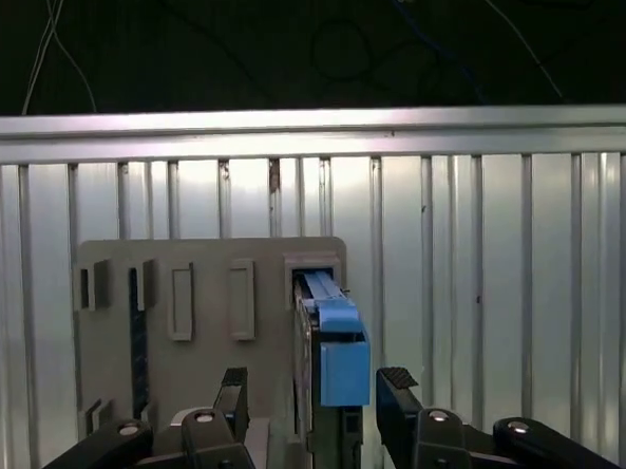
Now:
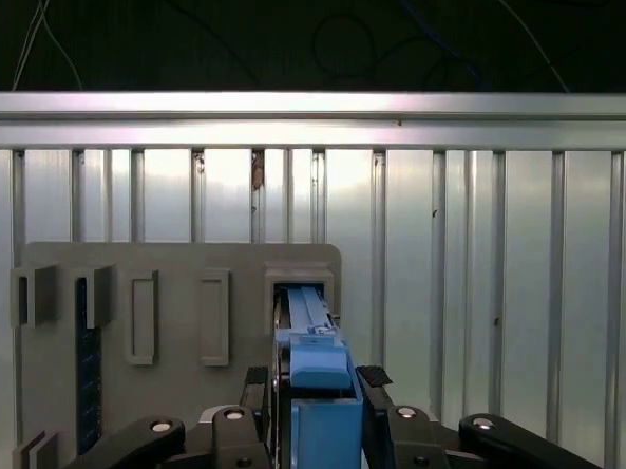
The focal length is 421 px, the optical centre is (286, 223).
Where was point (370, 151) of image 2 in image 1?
[368, 158]
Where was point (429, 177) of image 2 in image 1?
[418, 179]
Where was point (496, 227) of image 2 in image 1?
[476, 219]
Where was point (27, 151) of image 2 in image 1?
[80, 165]
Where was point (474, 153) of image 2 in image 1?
[455, 158]
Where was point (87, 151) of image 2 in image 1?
[130, 163]
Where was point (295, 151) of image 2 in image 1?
[305, 159]
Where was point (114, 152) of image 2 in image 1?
[153, 164]
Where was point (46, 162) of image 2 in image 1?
[96, 173]
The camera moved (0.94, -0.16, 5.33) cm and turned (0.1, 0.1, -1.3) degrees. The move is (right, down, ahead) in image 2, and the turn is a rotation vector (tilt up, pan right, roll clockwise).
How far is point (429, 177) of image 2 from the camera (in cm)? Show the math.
Match in image 1: (418, 179)
Lens distortion: small
Without the rotation = (418, 179) rotated by (-0.1, -0.1, 1.3) degrees = (418, 183)
Parallax in x = 418 - 429 = -11 px
Pixels from centre = 418 - 286 = 132 px
Depth = (focal length * move right - pixels from centre * move ahead) / parallax = (421 * 0.94 - 132 * 5.33) / (-11) = (395.74 - 703.56) / (-11) = -307.82 / (-11) = 28.0 cm
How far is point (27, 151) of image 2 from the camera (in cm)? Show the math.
Match in image 1: (80, 165)
Lens distortion: small
Without the rotation = (80, 165) rotated by (-0.1, -0.1, 1.3) degrees = (81, 161)
Parallax in x = 81 - 27 = 54 px
Pixels from centre = 81 - 286 = -205 px
Depth = (focal length * move right - pixels from centre * move ahead) / parallax = (421 * 0.94 - (-205) * 5.33) / 54 = (395.74 - (-1092.65)) / 54 = 1488.39 / 54 = 27.6 cm
